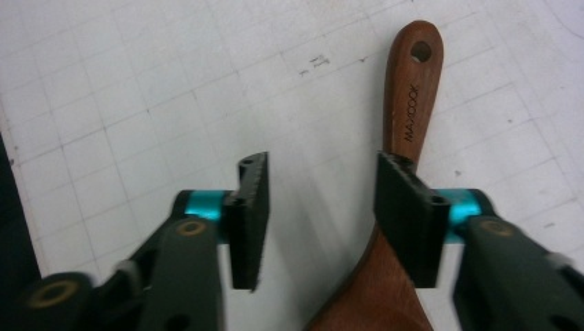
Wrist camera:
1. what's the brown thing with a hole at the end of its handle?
A wooden spoon or spatula.
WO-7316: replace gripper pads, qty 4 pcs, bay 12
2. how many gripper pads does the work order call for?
The work order calls for 4 pcs.
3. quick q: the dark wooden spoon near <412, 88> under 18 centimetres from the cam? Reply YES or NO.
YES.
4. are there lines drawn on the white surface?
Yes, grid lines.
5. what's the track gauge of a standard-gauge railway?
1,435 mm
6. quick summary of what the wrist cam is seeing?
A brown wooden cooking utensil lies on a white surface with grid lines, with the dark gripper jaws in the foreground.
